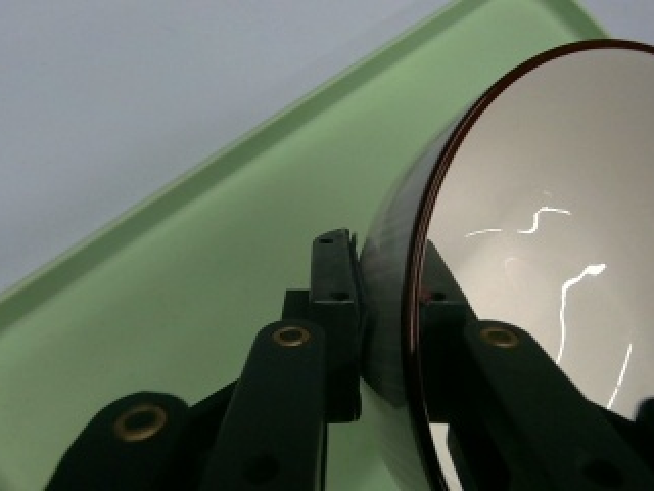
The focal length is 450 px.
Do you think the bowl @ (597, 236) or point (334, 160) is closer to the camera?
bowl @ (597, 236)

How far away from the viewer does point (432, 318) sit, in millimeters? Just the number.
79

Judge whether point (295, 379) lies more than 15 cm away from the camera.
Nope

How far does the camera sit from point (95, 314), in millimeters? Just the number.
188

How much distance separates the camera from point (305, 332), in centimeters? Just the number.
7.6

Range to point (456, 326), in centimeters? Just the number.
8.0

